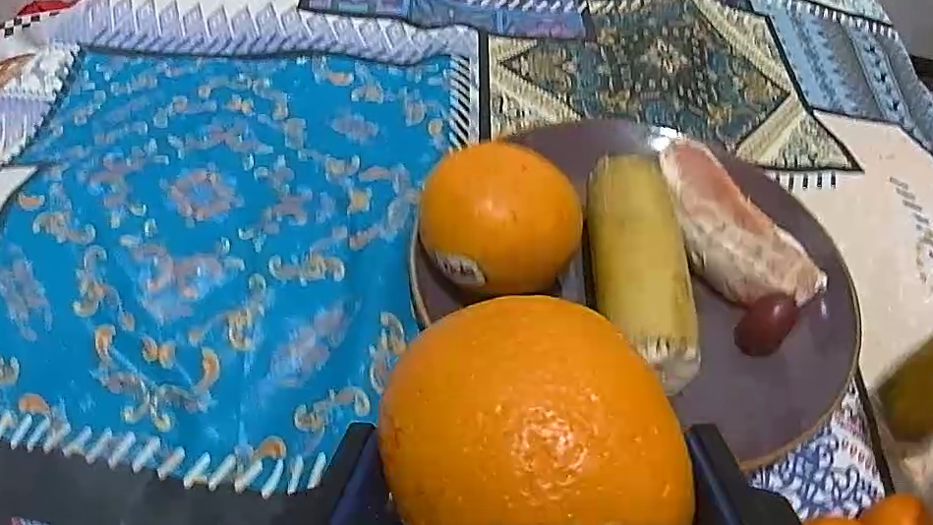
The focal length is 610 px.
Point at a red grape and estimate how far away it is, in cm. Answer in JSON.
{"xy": [766, 323], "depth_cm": 22.8}
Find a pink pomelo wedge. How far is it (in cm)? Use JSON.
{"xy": [736, 238], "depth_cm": 24.5}
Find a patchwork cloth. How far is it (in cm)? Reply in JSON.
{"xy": [190, 199], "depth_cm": 22.9}
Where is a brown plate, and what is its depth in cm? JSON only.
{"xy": [815, 376], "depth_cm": 22.2}
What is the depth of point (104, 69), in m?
0.277
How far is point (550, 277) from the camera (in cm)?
22.3
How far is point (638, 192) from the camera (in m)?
0.242
